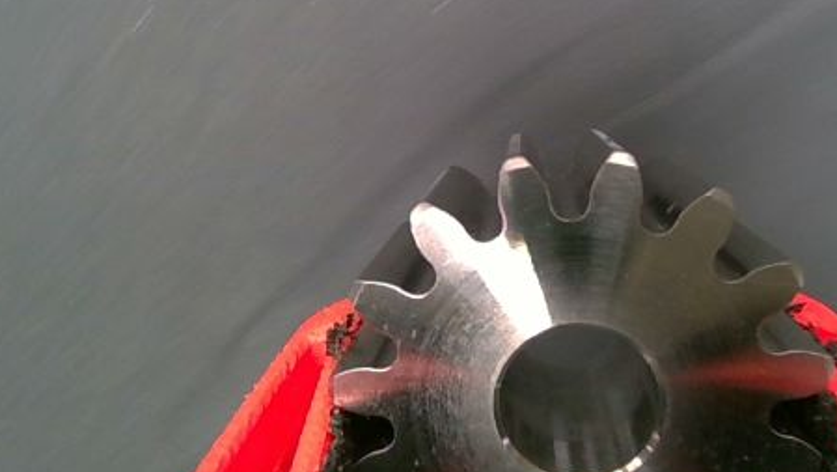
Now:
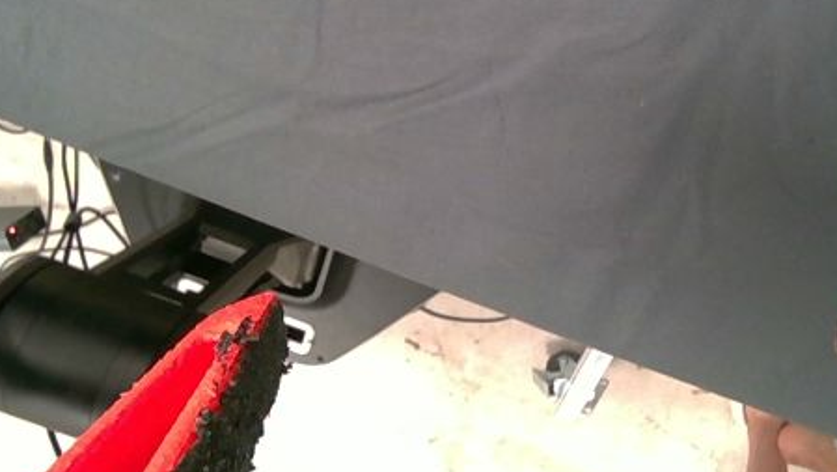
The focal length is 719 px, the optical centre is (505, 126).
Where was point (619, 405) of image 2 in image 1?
out of view
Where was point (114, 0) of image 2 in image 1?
out of view
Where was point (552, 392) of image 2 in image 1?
out of view
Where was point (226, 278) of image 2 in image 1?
out of view
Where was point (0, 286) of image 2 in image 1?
out of view
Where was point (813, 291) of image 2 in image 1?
out of view
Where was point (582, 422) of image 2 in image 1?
out of view
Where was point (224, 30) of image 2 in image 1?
out of view
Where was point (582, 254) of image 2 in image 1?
out of view
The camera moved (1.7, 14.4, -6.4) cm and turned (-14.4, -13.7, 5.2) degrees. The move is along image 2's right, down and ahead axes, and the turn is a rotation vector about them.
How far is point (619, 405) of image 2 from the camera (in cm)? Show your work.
In image 1: out of view, so can't triangulate
Depth by eye ≈ 144.7 cm
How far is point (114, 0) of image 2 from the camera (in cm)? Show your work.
In image 1: out of view, so can't triangulate
Depth by eye ≈ 28.0 cm
